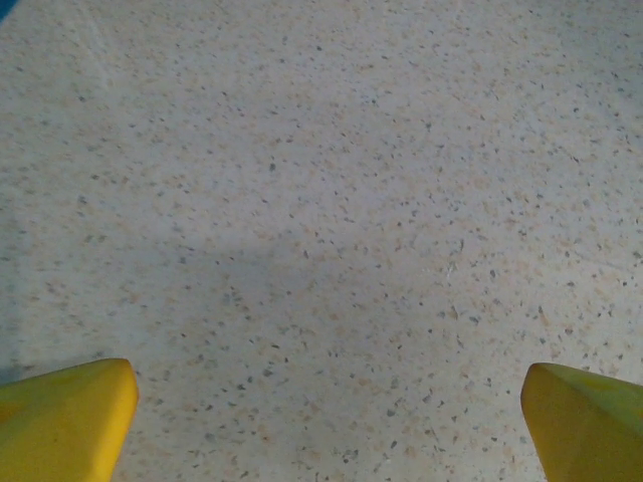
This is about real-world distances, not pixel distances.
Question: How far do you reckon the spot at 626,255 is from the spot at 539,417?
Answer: Approximately 14.8 centimeters.

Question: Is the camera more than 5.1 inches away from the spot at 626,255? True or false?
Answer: True.

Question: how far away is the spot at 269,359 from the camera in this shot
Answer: Approximately 16.9 centimeters.

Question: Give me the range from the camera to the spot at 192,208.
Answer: Approximately 20.7 centimeters.

